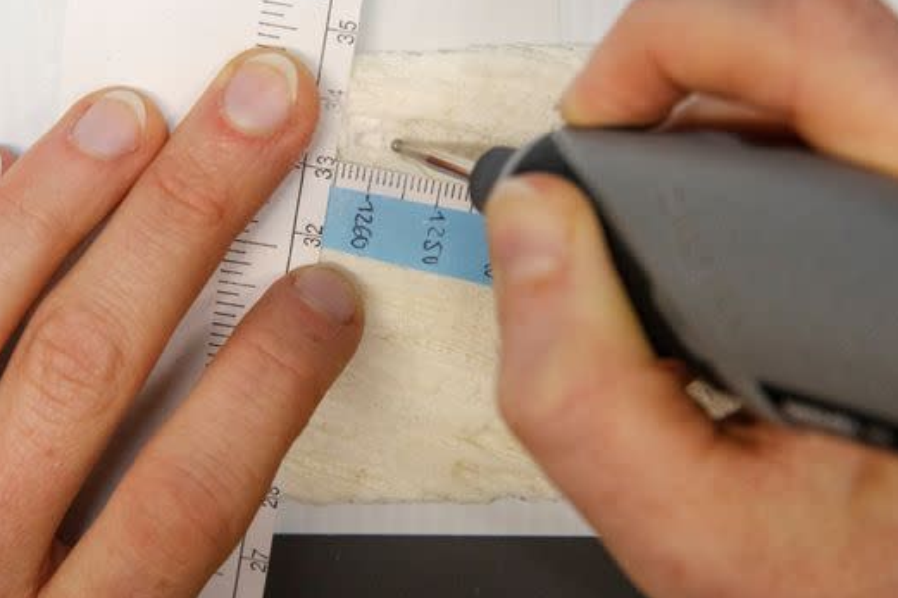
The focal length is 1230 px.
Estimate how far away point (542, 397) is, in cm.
12.5
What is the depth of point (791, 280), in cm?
11.2
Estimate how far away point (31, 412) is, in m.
0.17
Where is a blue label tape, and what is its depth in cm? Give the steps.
Position in the image: (409, 235)
Endpoints: (326, 212), (486, 254)
Apparent size = sqrt((486 - 326)^2 + (254 - 212)^2) = 165 px
True size ≈ 2.4 cm
Depth = focal length * true size / apparent size = 1230 * 2.4 / 165 = 17.9 cm
